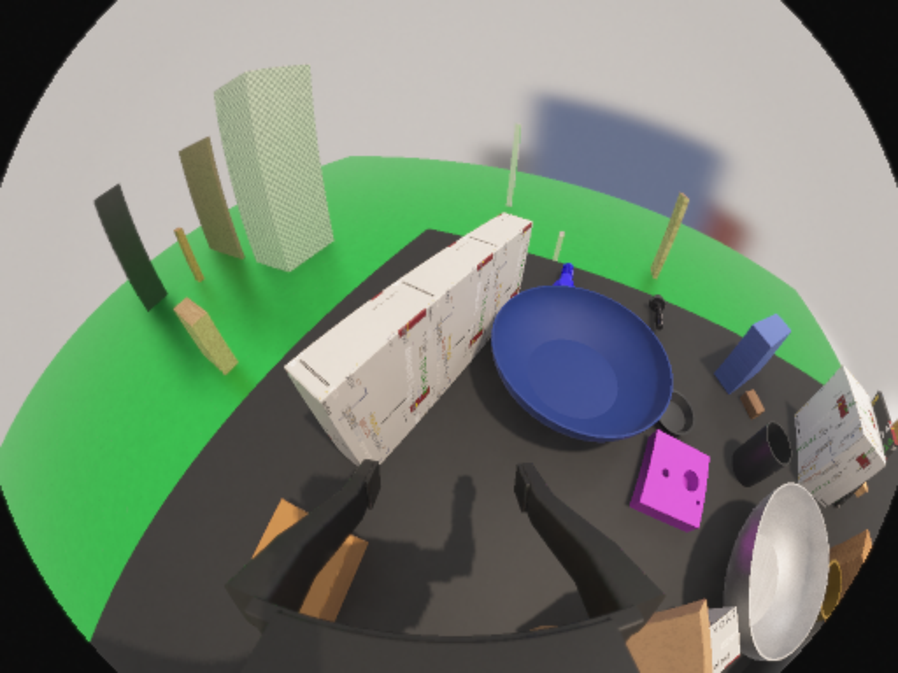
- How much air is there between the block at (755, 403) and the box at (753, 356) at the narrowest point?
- 1.2 cm.
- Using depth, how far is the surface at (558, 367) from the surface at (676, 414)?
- 13.5 cm.
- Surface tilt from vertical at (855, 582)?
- 0 degrees.
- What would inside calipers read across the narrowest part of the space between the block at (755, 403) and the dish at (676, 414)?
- 11.6 cm.
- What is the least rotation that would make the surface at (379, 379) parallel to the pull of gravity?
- 0 degrees.
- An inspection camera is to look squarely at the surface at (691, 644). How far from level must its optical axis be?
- 34 degrees.
